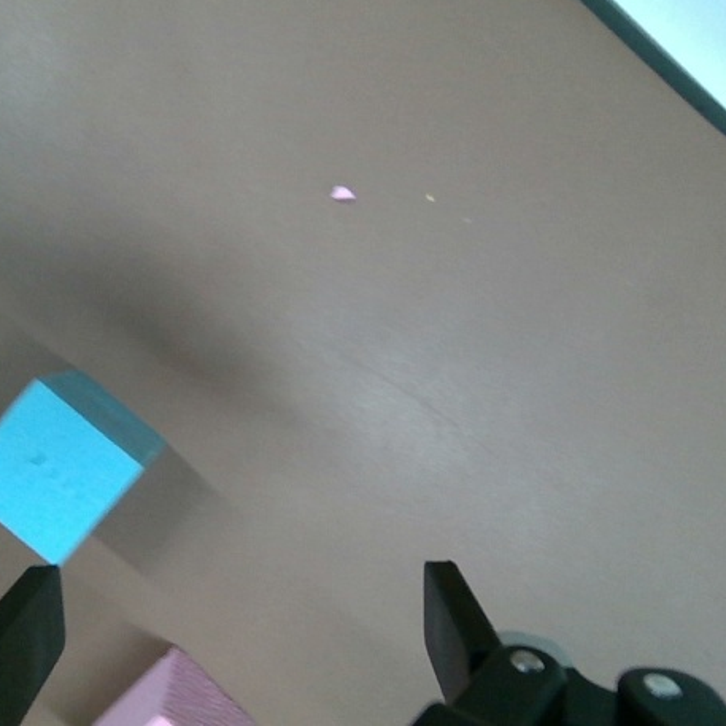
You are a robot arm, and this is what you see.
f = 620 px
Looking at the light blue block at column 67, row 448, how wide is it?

2.4 inches

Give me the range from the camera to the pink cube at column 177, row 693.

11.6 inches

